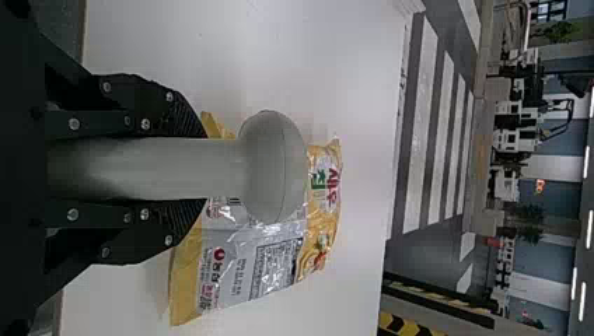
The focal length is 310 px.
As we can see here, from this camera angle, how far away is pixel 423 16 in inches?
120.93

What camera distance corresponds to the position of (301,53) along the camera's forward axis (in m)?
0.402

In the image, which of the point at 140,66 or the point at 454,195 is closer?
the point at 140,66

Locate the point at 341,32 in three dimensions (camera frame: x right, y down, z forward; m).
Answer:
(0.061, -0.209, 0.473)

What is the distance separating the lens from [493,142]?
801.0 centimetres

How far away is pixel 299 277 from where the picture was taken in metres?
0.338

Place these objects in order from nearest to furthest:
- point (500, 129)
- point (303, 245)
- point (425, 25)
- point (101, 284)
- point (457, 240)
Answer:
point (101, 284)
point (303, 245)
point (425, 25)
point (457, 240)
point (500, 129)

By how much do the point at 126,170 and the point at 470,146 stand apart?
21.760ft

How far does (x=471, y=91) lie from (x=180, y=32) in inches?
244.84

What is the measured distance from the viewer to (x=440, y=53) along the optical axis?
3.688 meters

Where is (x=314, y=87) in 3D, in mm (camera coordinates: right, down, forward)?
(18, -112, 428)

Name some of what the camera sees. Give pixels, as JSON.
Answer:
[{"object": "grey scanner", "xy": [275, 168]}]

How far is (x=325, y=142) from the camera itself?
46.2cm

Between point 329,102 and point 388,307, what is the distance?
239.8cm

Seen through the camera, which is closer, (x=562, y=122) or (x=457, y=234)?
(x=457, y=234)

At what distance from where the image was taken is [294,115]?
39.9cm

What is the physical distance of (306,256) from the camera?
0.337 metres

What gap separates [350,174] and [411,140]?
275.9 cm
